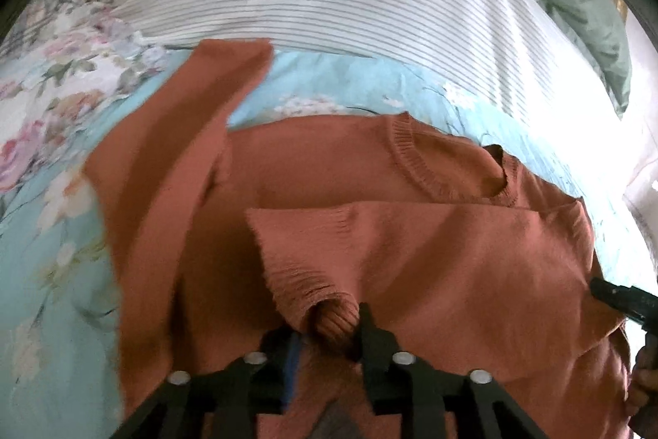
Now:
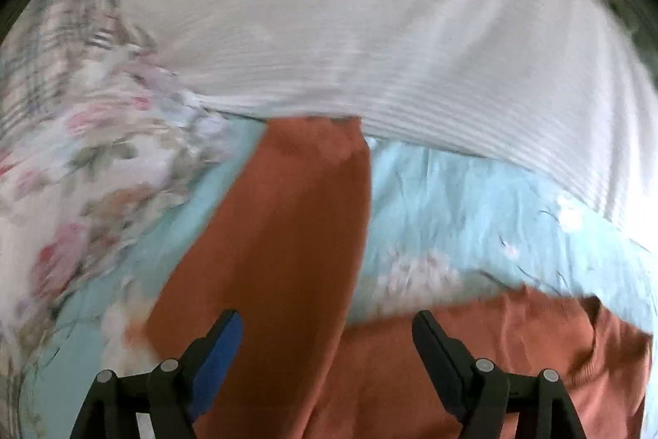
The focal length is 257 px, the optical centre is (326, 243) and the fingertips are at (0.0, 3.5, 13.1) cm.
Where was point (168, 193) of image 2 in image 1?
[115, 95]
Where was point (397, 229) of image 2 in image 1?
[292, 86]
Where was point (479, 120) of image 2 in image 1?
[363, 29]
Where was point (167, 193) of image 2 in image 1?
[114, 95]
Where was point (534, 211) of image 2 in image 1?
[418, 87]
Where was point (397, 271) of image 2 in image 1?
[291, 104]
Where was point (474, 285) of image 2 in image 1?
[358, 113]
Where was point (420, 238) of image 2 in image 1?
[311, 90]
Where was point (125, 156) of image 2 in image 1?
[86, 69]
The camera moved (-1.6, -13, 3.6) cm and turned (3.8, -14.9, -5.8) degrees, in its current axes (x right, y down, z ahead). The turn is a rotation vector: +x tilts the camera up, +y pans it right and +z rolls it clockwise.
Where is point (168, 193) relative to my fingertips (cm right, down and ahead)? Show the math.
Match in image 1: (115, 95)
Lens distortion: too large to triangulate
Estimated depth ~ 21.2 cm
Right of the camera ~ -15.4 cm
Down from the camera ~ -4.8 cm
From the fingertips = (right, down, depth) - fingertips = (-15.4, -4.8, 21.2) - (0.0, 3.5, 13.1) = (-15.4, -8.3, 8.1) cm
Between the fingers? no
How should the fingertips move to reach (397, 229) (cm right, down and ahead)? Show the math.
Match in image 1: (292, 86)
Lens distortion: too large to triangulate
Estimated depth ~ 19.2 cm
Right of the camera = (x - centre x) * depth / focal length = (397 - 326) * 19.2 / 257 = 5.3 cm
Down from the camera = (y - centre y) * depth / focal length = (229 - 243) * 19.2 / 257 = -1.0 cm
From the fingertips = (right, down, depth) - fingertips = (5.3, -1.0, 19.2) - (0.0, 3.5, 13.1) = (5.3, -4.5, 6.1) cm
Between the fingers? no
